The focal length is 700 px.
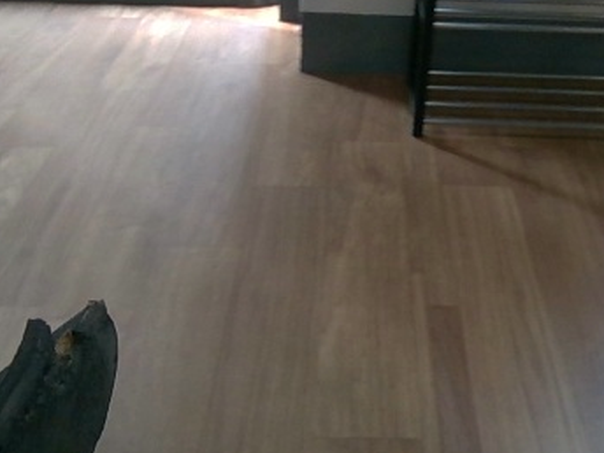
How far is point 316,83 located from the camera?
1.22 meters

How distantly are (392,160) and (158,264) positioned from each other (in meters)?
0.37

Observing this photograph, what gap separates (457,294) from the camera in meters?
0.81

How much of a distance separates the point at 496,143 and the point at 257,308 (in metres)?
0.48

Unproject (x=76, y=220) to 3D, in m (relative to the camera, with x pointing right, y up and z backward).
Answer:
(-0.296, 0.009, -0.936)

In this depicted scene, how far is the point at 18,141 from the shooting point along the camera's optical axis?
1090 millimetres

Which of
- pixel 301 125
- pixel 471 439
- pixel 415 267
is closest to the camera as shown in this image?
pixel 471 439

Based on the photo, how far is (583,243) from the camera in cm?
86.8

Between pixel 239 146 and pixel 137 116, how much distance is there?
0.20m

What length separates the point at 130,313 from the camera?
80.3 cm

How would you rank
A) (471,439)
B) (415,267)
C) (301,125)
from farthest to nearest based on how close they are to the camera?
(301,125), (415,267), (471,439)

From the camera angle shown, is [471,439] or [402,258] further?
[402,258]

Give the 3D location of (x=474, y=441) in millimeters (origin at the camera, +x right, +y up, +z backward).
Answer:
(161, -200, -659)

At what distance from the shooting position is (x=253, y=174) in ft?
3.31

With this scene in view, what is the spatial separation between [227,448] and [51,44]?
0.99 metres

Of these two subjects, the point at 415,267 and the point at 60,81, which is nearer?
the point at 415,267

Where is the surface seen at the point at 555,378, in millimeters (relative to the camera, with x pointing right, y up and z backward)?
(257, -154, -710)

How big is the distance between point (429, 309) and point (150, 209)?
1.307 ft

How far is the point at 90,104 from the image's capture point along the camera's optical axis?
1.18 metres

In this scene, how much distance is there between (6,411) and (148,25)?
1.45 m

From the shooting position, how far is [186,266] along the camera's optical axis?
0.86 meters

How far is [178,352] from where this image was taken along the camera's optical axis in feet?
2.48
